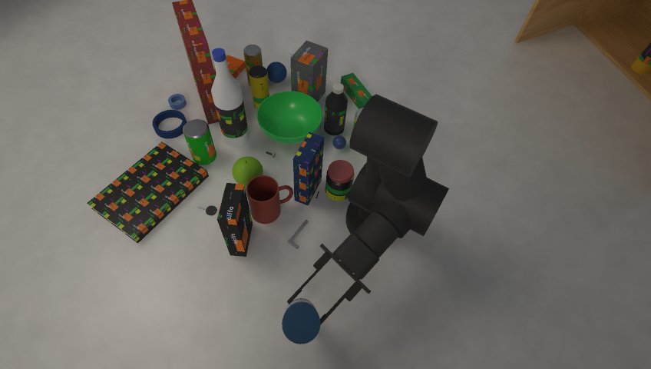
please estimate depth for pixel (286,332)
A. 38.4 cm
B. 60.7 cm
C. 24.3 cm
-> B
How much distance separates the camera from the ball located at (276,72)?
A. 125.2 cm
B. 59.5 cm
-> A
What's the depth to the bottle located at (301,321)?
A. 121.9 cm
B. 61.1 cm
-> B
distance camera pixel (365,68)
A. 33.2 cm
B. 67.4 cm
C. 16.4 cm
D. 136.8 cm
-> D
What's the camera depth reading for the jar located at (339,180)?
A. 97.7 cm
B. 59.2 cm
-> A
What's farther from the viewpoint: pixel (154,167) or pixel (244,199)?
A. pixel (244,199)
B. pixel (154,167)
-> B
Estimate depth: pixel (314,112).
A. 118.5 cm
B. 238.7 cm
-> A
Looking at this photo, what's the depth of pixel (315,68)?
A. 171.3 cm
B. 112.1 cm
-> B
